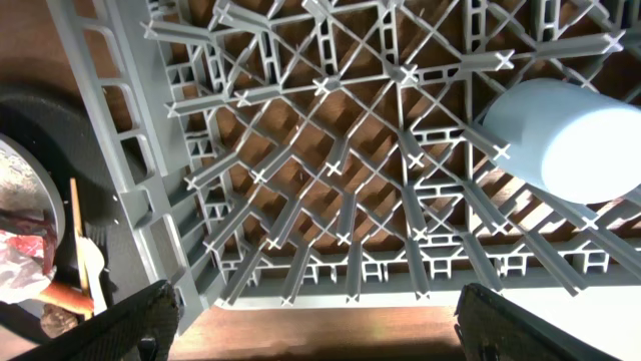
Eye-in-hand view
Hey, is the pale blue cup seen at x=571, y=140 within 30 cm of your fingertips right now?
Yes
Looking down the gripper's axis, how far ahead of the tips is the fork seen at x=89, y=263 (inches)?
9.6 in
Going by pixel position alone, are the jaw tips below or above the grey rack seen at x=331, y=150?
Below
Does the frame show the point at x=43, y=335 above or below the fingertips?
Below
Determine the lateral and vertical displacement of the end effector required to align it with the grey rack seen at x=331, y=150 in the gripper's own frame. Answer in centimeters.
Right: 1.1 cm and down: 2.6 cm
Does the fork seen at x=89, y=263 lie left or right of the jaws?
Left
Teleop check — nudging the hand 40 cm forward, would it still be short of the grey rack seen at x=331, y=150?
No
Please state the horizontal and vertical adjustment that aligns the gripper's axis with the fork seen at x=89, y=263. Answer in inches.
Left: 11.1 in and down: 7.3 in
